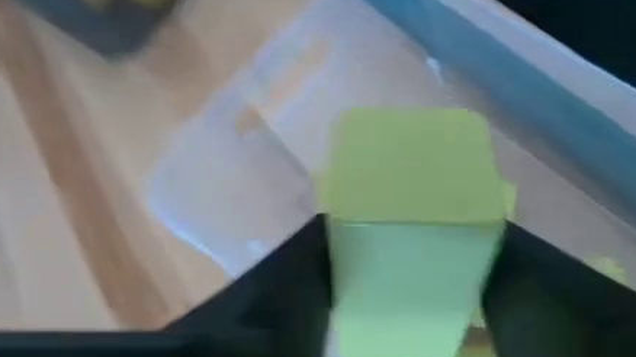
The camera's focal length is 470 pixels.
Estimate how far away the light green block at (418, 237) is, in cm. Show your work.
Real size: about 3.1 cm
Edges: (328, 237), (503, 237)
Apparent size = 503 - 328 = 175 px
Depth = focal length * real size / apparent size = 470 * 3.1 / 175 = 8.3 cm
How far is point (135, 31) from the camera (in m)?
0.32
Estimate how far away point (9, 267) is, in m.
0.30
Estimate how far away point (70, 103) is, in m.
0.35
